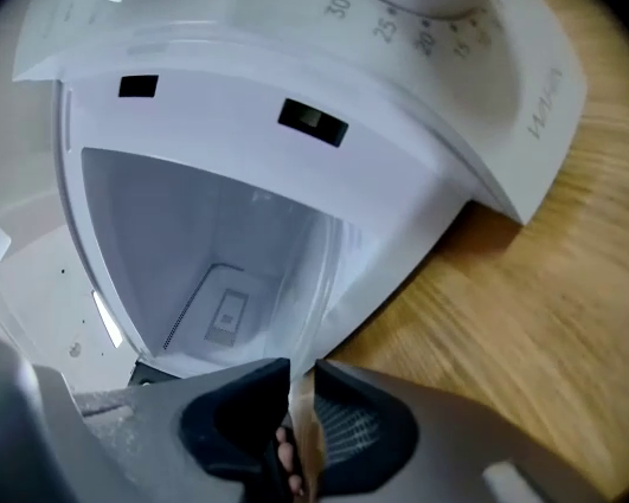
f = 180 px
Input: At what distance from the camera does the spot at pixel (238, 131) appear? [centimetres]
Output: 5.7 centimetres
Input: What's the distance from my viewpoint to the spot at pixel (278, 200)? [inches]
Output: 12.5 inches
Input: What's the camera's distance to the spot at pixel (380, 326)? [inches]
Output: 4.9 inches
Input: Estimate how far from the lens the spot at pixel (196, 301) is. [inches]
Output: 11.5 inches
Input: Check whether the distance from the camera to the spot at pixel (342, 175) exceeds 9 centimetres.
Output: no
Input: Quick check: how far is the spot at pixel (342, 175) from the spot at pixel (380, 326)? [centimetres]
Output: 11.1 centimetres
